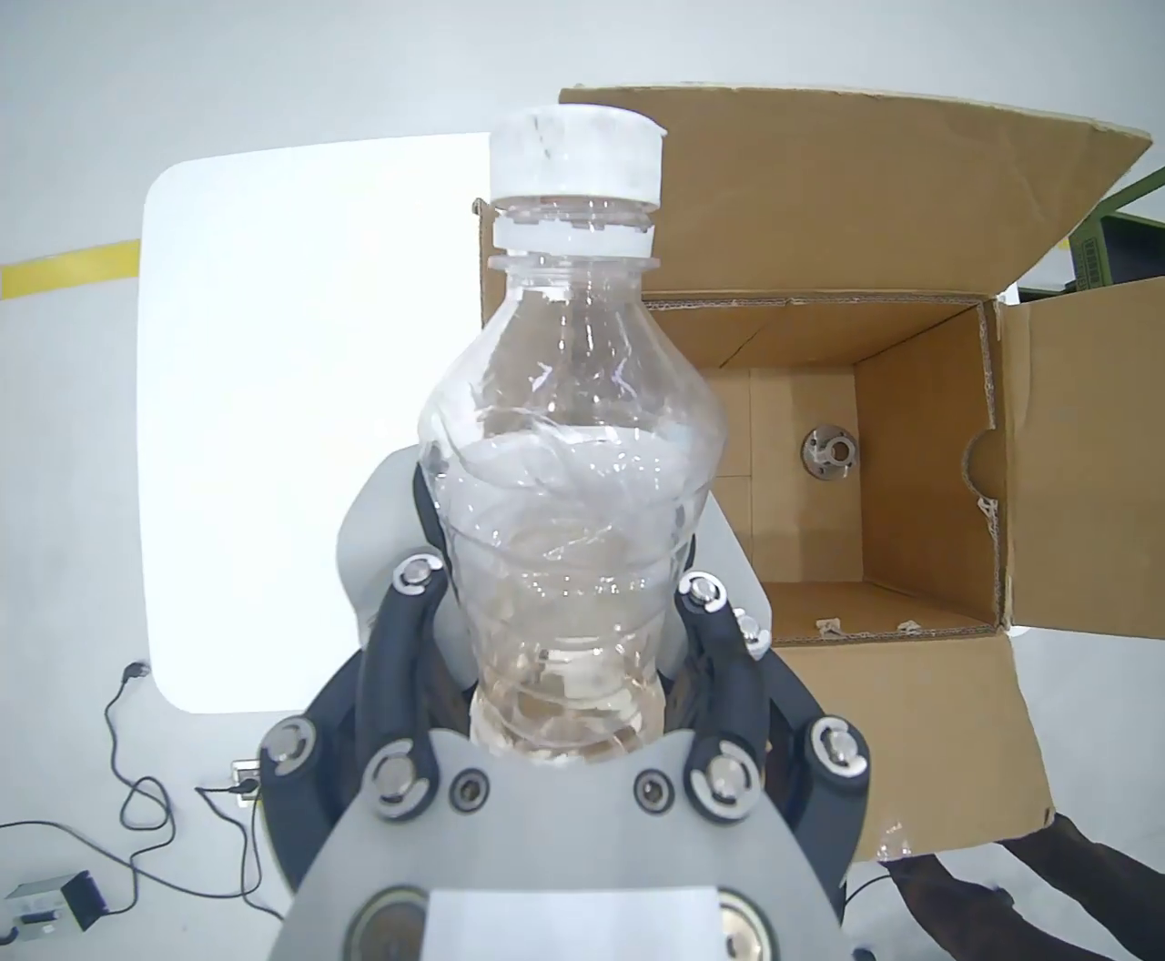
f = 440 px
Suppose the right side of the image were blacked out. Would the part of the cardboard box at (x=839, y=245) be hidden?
Yes
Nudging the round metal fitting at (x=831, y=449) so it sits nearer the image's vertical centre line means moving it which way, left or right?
Left
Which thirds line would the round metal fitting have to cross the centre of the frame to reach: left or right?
Left
